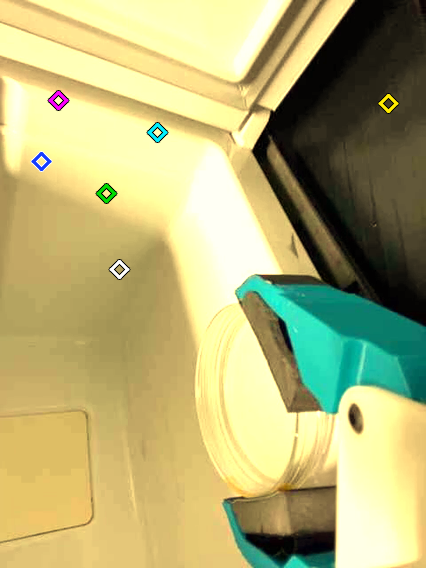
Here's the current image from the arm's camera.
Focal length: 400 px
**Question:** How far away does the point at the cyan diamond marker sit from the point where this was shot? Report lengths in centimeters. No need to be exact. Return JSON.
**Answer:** {"value_cm": 24}

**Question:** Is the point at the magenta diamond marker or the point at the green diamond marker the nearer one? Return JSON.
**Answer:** {"value": "point at the magenta diamond marker"}

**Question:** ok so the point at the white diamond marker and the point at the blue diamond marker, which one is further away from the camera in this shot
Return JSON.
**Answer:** {"value": "point at the white diamond marker"}

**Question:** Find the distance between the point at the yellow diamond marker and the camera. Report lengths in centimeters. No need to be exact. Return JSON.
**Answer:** {"value_cm": 22}

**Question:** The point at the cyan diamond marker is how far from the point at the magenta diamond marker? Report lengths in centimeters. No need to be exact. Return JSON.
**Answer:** {"value_cm": 6}

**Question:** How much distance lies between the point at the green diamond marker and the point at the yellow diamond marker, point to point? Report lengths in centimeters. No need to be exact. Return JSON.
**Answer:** {"value_cm": 18}

